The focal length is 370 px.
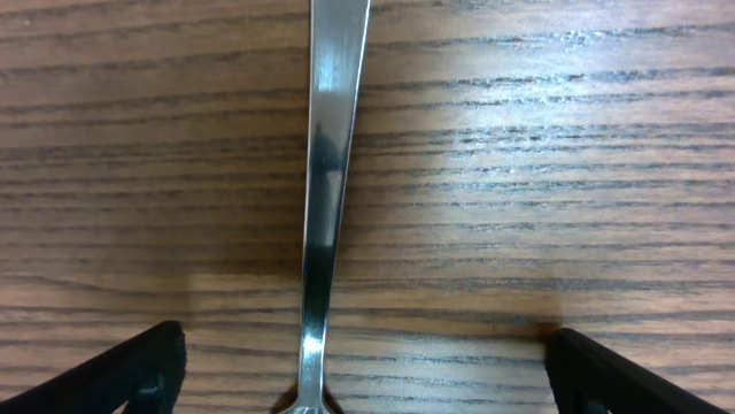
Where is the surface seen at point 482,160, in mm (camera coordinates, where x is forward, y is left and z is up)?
(87, -27, 11)

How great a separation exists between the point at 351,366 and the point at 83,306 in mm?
78

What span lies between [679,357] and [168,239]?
5.32 inches

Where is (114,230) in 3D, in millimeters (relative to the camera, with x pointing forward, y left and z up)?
(98, 68, -6)

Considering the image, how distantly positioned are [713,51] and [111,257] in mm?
152

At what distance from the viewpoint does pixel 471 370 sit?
0.10 m

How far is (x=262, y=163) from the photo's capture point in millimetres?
91

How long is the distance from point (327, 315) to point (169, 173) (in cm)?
5.4

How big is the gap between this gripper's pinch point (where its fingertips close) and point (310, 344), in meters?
0.02

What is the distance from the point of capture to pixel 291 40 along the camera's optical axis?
84 mm

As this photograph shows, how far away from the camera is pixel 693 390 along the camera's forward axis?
9.6 cm

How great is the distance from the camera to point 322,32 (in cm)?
8.3

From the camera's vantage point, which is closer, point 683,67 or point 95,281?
point 683,67

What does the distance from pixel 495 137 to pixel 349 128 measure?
0.03 meters

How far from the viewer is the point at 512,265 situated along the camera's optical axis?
0.09 m

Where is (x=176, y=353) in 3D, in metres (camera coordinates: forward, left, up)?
(0.091, 0.047, -0.036)

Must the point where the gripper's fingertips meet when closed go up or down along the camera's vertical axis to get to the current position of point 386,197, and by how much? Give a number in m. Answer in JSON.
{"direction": "up", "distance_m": 0.036}

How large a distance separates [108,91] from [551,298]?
0.397 feet

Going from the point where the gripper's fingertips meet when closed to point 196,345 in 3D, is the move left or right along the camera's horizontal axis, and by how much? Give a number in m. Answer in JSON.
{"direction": "left", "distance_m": 0.047}

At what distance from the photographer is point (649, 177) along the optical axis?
85 millimetres

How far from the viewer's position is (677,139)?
83 mm

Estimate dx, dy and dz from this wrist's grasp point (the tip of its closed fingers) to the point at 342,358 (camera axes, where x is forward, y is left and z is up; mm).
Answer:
(6, 6, -7)

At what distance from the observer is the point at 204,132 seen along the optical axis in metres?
0.09
